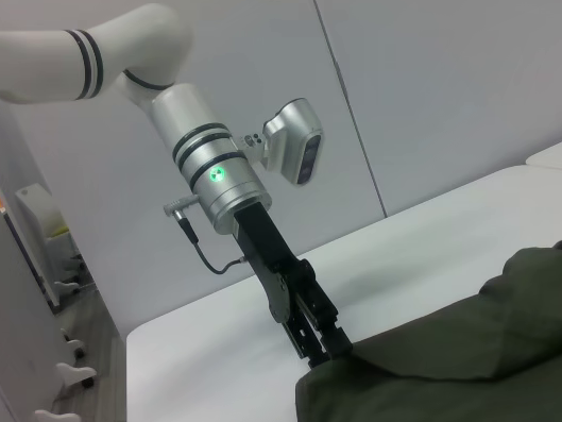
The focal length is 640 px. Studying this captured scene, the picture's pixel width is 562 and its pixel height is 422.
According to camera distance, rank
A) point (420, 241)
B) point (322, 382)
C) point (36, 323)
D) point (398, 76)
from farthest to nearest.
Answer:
point (36, 323) → point (398, 76) → point (420, 241) → point (322, 382)

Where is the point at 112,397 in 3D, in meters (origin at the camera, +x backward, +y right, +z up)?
(-2.203, -0.576, -0.636)

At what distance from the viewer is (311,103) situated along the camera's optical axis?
0.869 m

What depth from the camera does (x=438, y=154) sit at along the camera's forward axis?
92.0 cm

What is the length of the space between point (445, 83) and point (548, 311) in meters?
0.493

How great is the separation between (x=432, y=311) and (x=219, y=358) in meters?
0.223

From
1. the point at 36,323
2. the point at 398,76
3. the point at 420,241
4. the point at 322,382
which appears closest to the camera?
the point at 322,382

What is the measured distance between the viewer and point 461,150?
0.927 m

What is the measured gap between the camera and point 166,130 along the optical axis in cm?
57.5

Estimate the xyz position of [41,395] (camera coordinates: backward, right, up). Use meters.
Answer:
(-2.066, -0.762, -0.591)

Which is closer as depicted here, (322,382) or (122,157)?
(322,382)

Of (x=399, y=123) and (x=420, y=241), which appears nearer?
(x=420, y=241)

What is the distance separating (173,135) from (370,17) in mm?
416

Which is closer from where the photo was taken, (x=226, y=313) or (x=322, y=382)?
(x=322, y=382)

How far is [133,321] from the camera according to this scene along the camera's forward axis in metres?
0.853

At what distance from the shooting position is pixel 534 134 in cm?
95.1

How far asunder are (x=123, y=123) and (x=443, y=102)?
439 mm

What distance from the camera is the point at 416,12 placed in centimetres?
88.1

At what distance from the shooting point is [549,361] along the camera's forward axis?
1.438ft

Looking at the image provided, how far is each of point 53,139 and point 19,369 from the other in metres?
1.396

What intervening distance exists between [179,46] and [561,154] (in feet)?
1.846

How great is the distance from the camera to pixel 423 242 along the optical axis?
2.507 feet

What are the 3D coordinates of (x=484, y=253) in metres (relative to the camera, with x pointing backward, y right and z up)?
(-0.666, 0.211, -0.044)
